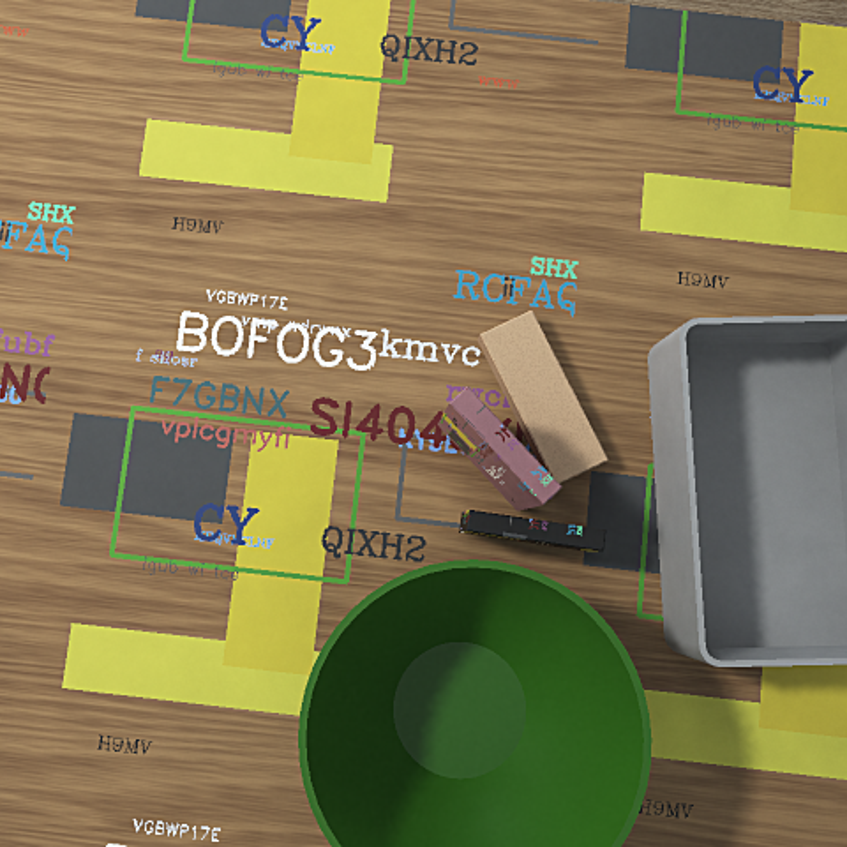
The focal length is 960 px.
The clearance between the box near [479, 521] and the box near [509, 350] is 0.022 m.
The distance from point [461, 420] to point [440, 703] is 0.167 m.
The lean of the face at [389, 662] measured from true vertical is 41 degrees.
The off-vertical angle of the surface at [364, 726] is 39 degrees.
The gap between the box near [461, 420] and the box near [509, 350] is 0.012 m.
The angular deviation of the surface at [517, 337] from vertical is 90 degrees.
